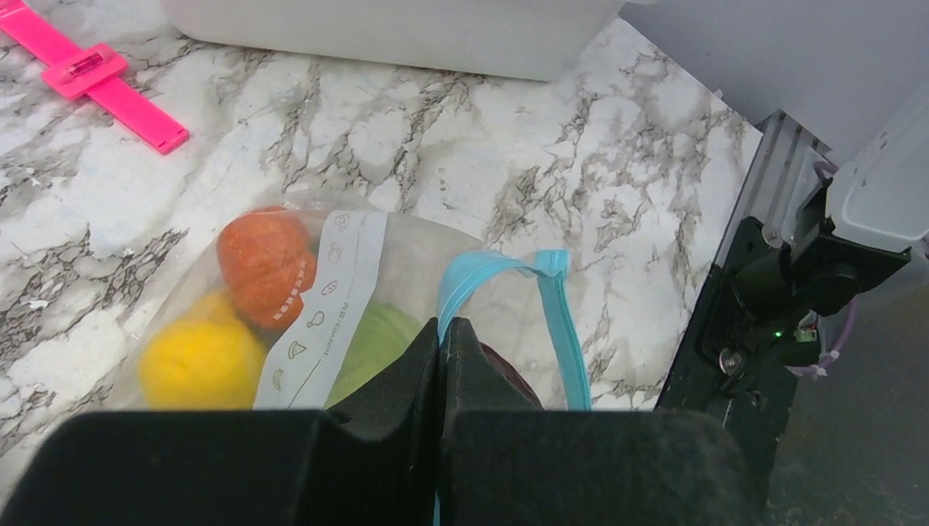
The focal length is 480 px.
Q: Is the target, the bag at x=214, y=361, left or right of where the fingers are?
A: Left
